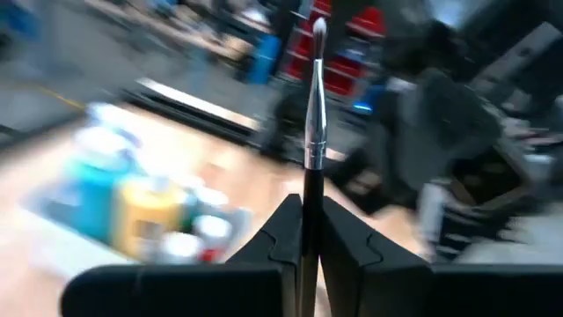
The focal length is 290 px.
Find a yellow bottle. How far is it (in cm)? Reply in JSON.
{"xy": [149, 208], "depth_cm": 23.1}
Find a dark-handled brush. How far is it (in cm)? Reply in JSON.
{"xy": [315, 121], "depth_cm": 9.1}
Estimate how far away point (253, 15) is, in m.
3.84
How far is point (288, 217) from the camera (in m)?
0.08
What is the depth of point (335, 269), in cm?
7.6
